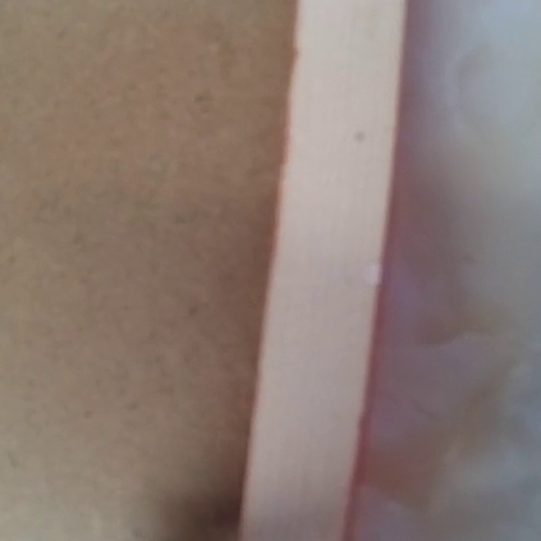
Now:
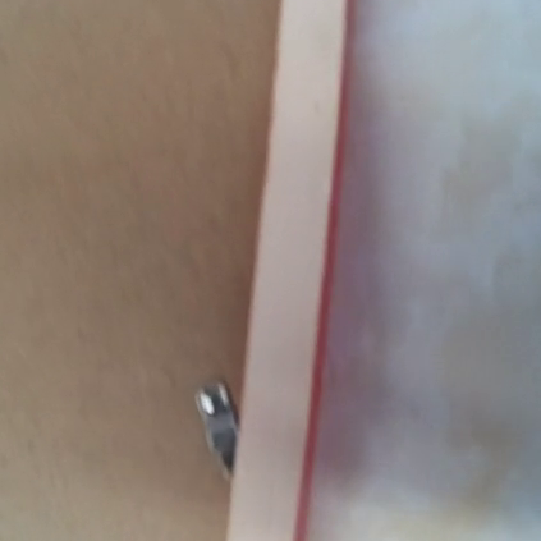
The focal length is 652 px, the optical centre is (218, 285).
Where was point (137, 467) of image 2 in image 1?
[5, 415]
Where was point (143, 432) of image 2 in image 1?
[7, 368]
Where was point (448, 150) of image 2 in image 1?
out of view
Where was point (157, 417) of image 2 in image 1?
[22, 345]
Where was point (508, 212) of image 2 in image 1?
[465, 6]
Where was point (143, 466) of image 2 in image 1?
[12, 412]
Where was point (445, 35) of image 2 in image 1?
out of view
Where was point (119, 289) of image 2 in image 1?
out of view
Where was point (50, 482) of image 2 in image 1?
out of view
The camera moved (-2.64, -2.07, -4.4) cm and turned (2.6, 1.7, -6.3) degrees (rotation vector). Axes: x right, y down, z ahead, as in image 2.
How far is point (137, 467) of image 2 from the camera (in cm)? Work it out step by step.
Same point in image 1: (5, 415)
Lens distortion: too large to triangulate
Estimated depth: about 16.2 cm
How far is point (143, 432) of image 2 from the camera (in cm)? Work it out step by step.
Same point in image 1: (7, 368)
Lens distortion: too large to triangulate
Estimated depth: about 16.2 cm
